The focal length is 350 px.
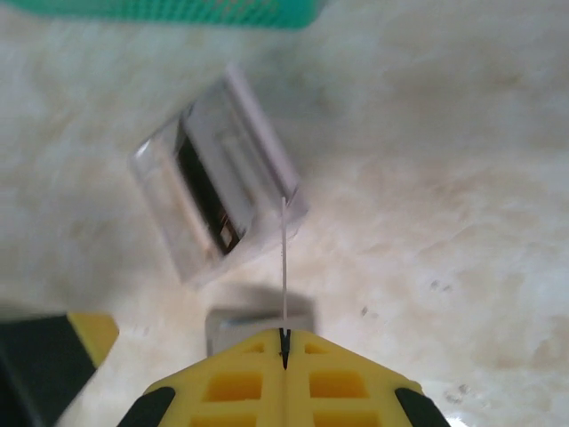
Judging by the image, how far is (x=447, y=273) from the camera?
0.800 feet

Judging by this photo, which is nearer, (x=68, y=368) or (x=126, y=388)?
(x=68, y=368)

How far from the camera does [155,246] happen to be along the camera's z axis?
291 millimetres

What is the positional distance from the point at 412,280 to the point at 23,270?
1.103 feet

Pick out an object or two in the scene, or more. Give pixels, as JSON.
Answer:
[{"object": "white card", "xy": [284, 259]}]

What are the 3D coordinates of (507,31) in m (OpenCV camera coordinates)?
(0.159, -0.132, 0.246)

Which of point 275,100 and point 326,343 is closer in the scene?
point 326,343

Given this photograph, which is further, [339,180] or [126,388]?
[126,388]

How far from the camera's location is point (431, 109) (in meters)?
0.254

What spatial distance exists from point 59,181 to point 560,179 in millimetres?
400

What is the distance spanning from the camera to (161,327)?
285 millimetres

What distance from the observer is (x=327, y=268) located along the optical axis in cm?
26.1

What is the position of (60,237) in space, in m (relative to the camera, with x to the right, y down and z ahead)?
(-0.200, 0.018, 0.310)

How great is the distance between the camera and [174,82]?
29.8 cm

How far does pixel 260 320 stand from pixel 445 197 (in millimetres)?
164

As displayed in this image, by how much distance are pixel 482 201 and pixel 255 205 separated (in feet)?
0.519

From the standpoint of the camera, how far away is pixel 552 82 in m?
0.239

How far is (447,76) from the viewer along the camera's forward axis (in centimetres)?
25.3
